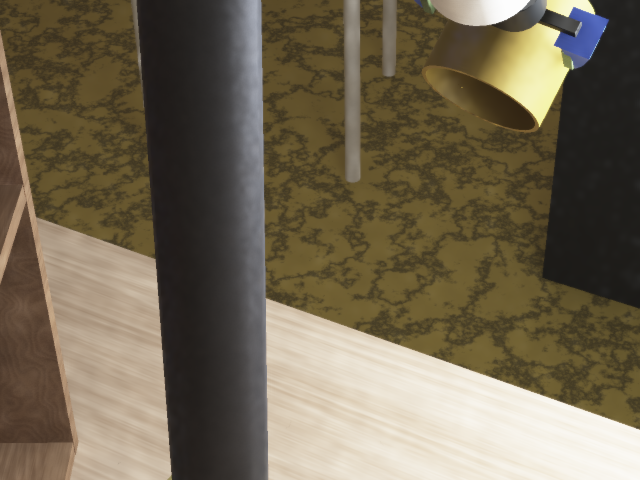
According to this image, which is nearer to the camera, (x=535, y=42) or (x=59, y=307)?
(x=535, y=42)

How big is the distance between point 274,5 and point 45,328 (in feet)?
6.888

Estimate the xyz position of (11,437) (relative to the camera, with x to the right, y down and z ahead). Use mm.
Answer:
(-245, 157, 1059)

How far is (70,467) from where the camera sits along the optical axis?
105.2 centimetres

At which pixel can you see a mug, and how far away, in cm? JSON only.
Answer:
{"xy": [502, 68], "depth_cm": 84.9}

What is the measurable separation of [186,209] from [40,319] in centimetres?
41.7

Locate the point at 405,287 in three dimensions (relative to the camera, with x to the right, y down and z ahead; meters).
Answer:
(0.142, 0.079, 2.221)

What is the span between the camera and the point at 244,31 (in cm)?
55.4

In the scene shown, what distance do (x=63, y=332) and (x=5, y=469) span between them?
6.90 inches

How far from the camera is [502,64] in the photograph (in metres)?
0.849

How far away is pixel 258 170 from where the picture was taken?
601mm

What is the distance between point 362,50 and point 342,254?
691 mm

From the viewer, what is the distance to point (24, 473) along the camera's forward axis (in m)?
1.037

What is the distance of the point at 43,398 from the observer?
1031mm

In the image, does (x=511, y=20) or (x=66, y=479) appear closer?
(x=511, y=20)

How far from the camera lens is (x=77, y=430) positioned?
3.580ft

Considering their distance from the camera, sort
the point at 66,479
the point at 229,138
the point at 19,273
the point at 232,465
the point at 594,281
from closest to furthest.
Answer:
1. the point at 229,138
2. the point at 232,465
3. the point at 19,273
4. the point at 66,479
5. the point at 594,281

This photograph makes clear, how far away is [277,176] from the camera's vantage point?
2.478 m
